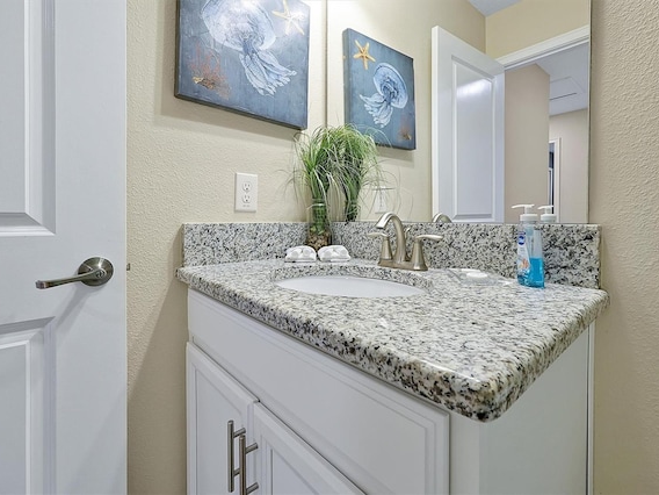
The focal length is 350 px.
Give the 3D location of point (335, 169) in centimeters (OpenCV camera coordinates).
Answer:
(2, -27, 122)

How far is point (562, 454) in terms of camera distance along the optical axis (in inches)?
22.2

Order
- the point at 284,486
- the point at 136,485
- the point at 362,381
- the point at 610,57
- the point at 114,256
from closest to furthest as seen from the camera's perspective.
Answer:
the point at 362,381, the point at 284,486, the point at 610,57, the point at 114,256, the point at 136,485

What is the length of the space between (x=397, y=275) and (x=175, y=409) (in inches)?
29.5

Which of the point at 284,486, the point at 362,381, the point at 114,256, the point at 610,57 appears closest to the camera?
the point at 362,381

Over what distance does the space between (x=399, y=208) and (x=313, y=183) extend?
31 centimetres

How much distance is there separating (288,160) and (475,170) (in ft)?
2.00

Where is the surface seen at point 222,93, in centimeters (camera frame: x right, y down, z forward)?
(-32, -46, 103)

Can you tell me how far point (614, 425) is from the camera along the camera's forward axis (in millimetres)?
653

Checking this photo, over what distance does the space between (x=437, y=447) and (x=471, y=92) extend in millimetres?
896

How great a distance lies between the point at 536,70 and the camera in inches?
31.1

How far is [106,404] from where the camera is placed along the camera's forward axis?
0.79 meters

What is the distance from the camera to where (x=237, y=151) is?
3.60ft

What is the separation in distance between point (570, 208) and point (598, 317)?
0.72ft

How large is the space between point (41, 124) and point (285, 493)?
2.75ft

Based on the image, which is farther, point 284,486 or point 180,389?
point 180,389

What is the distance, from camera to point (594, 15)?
27.2 inches

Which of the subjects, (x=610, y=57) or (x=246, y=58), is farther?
(x=246, y=58)

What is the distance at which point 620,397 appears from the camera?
0.65 meters

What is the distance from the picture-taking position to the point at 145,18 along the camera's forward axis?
93 centimetres

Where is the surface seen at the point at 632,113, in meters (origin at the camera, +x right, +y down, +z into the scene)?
(0.54, -0.24, 0.64)

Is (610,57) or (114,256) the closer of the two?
(610,57)

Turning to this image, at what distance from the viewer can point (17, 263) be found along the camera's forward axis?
2.22 feet
